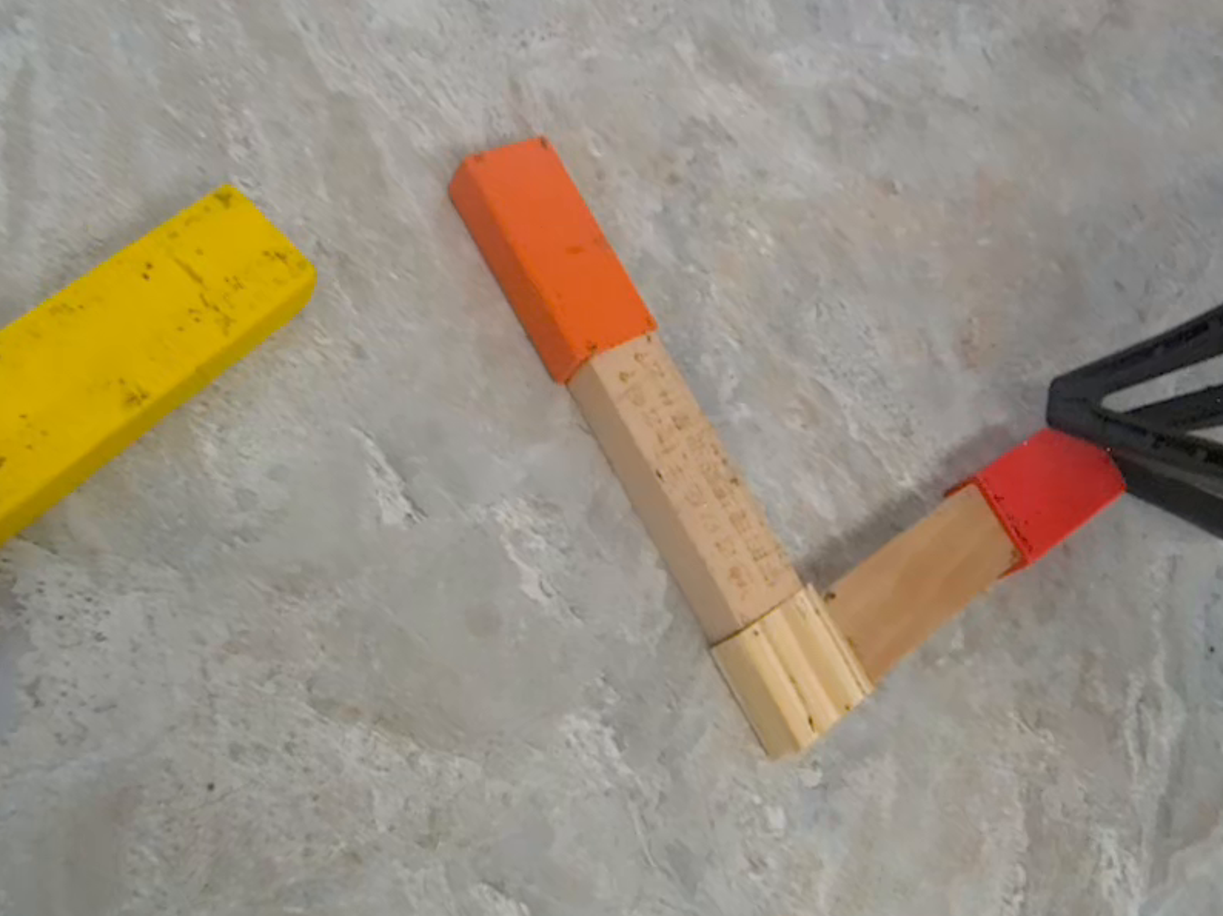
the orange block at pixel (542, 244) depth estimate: 27.2 cm
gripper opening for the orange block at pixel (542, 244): 3.1 cm
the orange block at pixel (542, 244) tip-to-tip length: 5.9 cm
